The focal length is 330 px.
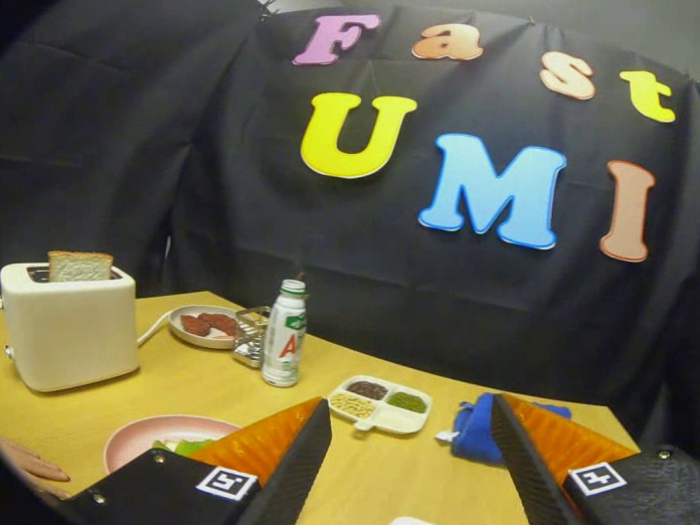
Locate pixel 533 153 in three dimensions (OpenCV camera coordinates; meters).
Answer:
(0.472, -0.343, 0.735)

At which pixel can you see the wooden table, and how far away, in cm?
(203,389), 44.7 cm

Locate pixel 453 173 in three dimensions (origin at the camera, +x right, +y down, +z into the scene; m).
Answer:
(0.261, -0.270, 0.804)

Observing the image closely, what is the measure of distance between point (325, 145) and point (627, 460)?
1.009 meters

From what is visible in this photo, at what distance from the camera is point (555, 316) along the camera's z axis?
69.9 cm

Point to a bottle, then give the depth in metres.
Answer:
[285,333], 0.504 metres

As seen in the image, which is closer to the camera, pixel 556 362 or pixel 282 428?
pixel 282 428

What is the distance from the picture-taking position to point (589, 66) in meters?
0.690

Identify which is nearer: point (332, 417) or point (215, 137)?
point (332, 417)

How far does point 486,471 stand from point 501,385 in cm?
45.6

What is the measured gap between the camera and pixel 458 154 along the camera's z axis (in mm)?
802

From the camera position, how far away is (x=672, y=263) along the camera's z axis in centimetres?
59.7

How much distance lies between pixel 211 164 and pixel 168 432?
1.011m

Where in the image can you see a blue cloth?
[477,431]

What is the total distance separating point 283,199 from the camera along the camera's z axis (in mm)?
955

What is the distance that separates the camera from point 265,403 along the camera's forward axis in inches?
17.85

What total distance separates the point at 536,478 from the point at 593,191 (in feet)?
2.960

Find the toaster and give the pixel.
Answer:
(68, 327)

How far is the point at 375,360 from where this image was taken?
27.15 inches

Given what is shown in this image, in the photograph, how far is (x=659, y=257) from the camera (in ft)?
2.014

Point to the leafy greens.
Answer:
(183,446)

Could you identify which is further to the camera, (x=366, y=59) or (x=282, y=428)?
(x=366, y=59)
